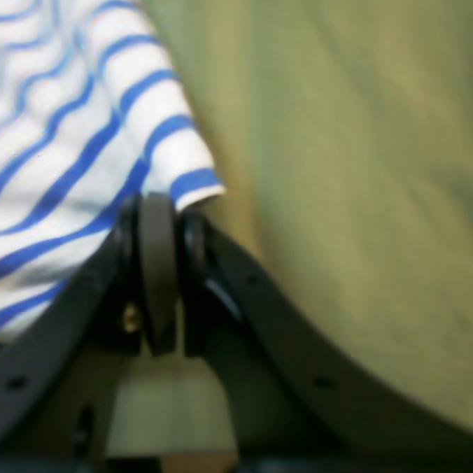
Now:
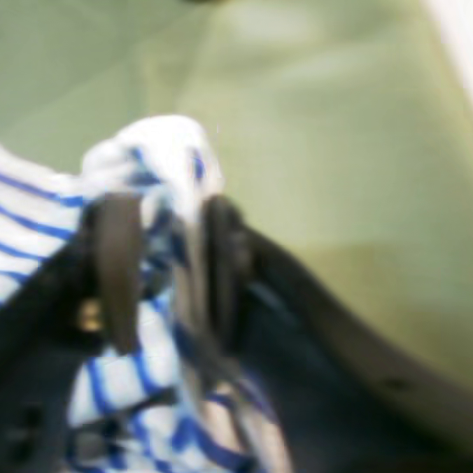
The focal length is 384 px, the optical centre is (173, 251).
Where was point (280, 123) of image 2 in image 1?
out of view
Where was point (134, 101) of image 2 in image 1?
out of view
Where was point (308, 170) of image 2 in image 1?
out of view
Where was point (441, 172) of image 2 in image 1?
out of view
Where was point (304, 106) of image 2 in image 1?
out of view
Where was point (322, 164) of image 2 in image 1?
out of view
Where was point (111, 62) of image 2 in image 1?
out of view
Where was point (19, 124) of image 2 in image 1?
out of view
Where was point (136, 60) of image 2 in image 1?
out of view
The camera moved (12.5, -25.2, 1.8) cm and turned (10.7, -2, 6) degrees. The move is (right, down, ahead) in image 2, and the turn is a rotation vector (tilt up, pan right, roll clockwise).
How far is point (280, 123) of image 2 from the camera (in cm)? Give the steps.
Same point in image 1: out of view, so can't triangulate
Depth by eye ~ 18.8 cm
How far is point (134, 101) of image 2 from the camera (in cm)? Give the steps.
Same point in image 1: out of view, so can't triangulate
Depth by eye ~ 21.2 cm
